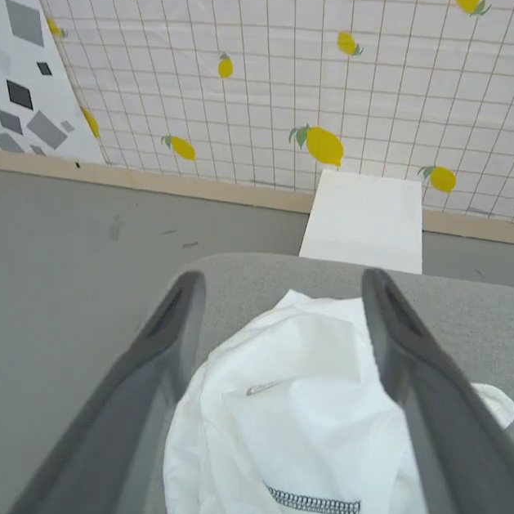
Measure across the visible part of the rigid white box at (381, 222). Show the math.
Physical span ≈ 21.7 cm
Edge pixels: (311, 212), (422, 228)
Span in the image = √((422 - 311)² + (228 - 212)²) = 112 px
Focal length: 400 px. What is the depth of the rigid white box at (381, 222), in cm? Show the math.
Distance from the camera = focal length × physical span / span in the image = 400 × 21.7 / 112 = 77.5 cm
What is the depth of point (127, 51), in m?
0.808
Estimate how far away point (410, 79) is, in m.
0.718
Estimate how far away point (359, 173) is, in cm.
89.2
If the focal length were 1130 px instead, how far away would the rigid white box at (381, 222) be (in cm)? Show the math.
Distance from the camera = focal length × physical span / span in the image = 1130 × 21.7 / 112 = 218.9 cm
